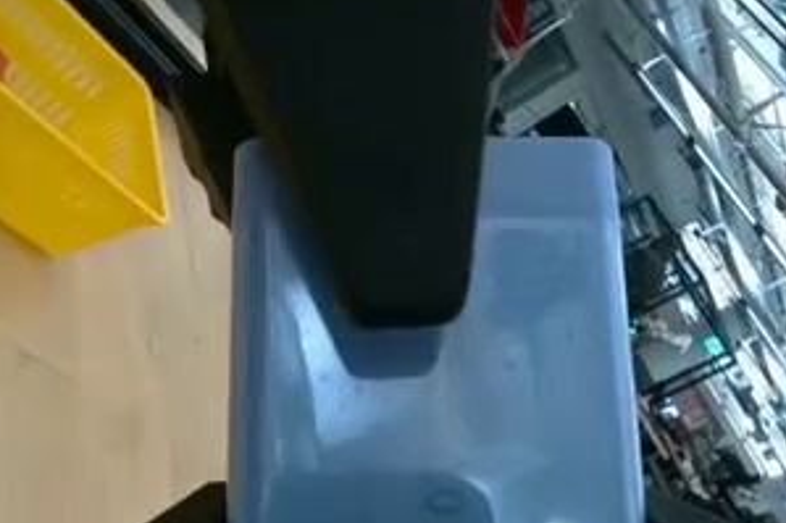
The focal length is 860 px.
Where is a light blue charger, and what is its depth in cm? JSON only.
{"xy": [435, 474], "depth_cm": 8.9}
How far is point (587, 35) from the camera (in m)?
4.886
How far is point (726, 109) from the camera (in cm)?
453.1
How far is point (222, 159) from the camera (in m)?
0.137
